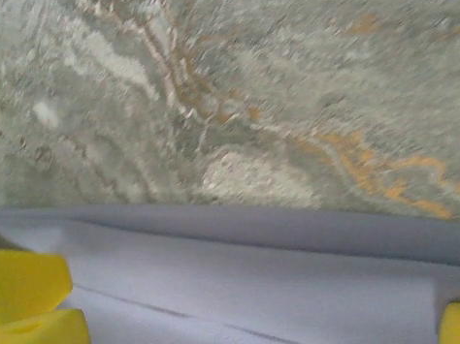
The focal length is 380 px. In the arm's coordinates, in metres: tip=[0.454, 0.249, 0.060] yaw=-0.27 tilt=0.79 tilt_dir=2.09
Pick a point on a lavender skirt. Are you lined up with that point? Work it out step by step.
Lavender skirt: at (288, 307)
Going straight down, the gripper lands at: (318, 301)
Error right in the image ≈ -0.011 m
Error up in the image ≈ -0.003 m
Image right, in the arm's axes = (cos(yaw), sin(yaw)) = (cos(-0.27), sin(-0.27)) = (0.964, -0.267)
Image up, in the arm's axes = (-sin(yaw), cos(yaw)) = (0.267, 0.964)
Move = error right * image right + error up * image up = -0.011 * (0.964, -0.267) + (-0.003) * (0.267, 0.964) = (-0.011, 0.000) m
Target = tip + move = (0.454, 0.249) + (-0.011, 0.000) = (0.443, 0.249) m
Distance to move = sqrt((-0.011)^2 + 0.000^2) = 0.011 m
Lined up (within 0.02 m)? 0.011 < 0.02, so yes
